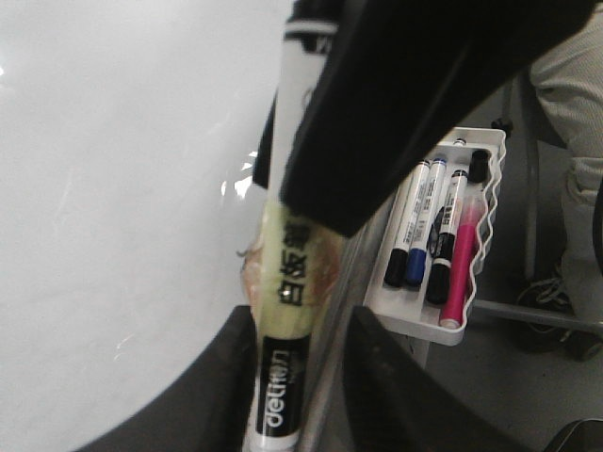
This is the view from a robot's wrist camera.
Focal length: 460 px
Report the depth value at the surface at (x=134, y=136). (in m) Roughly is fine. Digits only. 0.20
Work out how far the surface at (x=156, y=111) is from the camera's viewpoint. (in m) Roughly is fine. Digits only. 0.21
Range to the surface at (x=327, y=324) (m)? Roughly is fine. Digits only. 0.22
